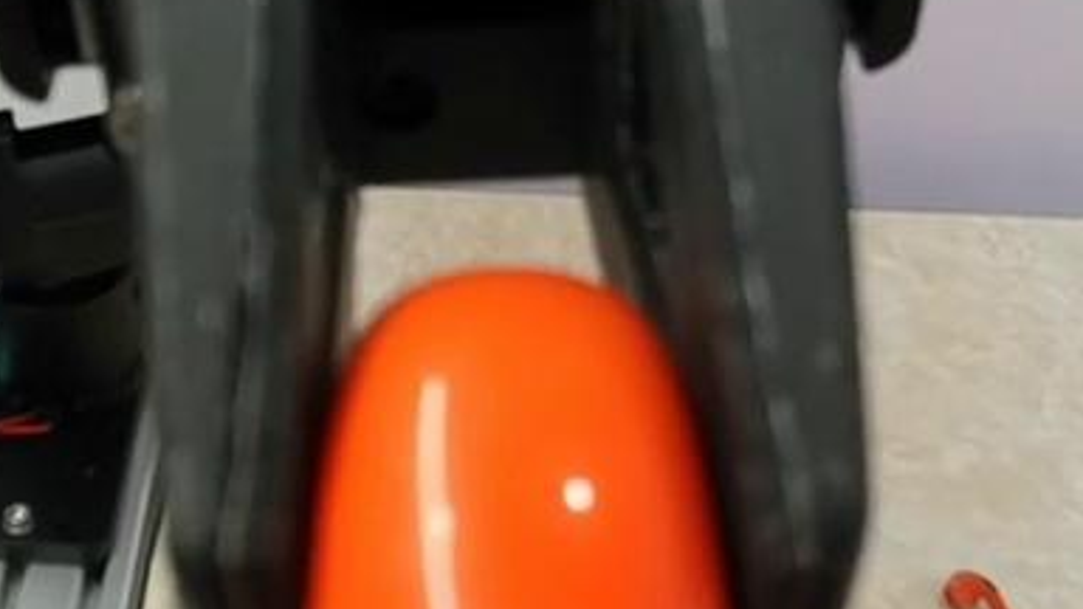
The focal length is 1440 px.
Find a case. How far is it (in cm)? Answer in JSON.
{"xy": [511, 548], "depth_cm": 6.3}
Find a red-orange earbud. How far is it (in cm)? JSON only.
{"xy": [977, 601], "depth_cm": 54.0}
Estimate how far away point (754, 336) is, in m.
0.07
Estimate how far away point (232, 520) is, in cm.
6.5
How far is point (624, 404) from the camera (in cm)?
7.0
